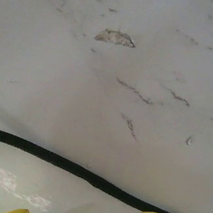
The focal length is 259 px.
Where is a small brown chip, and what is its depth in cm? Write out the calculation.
Location: (115, 37)
Endpoints: (98, 33), (132, 40)
Size in pixels = √((132 - 98)² + (40 - 33)²) = 35 px
Actual size ≈ 1.3 cm
Distance = focal length × actual size / size in pixels = 259 × 1.3 / 35 = 9.6 cm
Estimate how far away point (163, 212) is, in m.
0.11
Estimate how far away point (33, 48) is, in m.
0.10
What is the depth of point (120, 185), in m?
0.11
